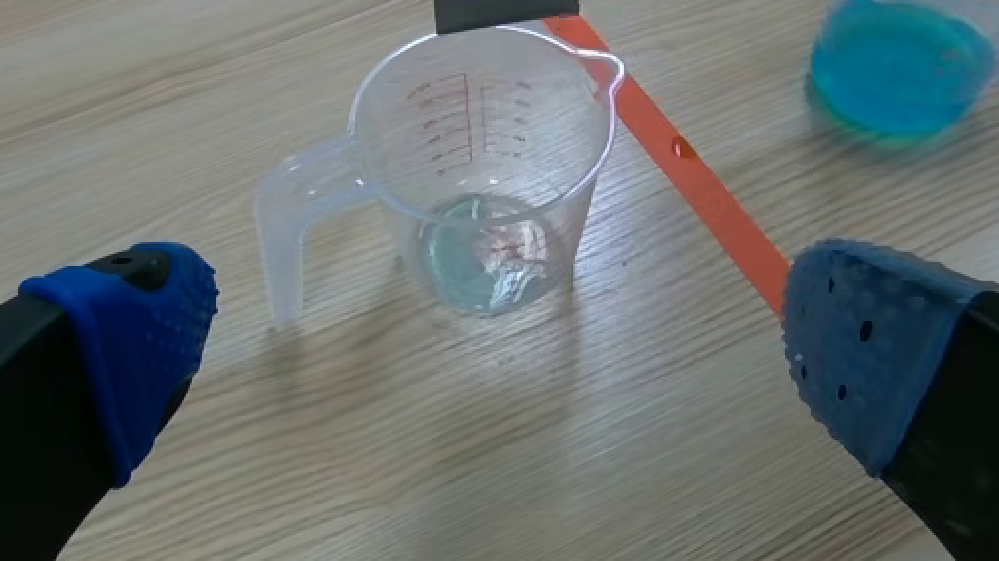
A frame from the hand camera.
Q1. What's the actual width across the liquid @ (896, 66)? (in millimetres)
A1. approx. 70 millimeters

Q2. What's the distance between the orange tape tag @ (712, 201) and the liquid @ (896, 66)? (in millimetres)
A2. approx. 95 millimeters

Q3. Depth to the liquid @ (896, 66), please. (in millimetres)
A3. approx. 333 millimeters

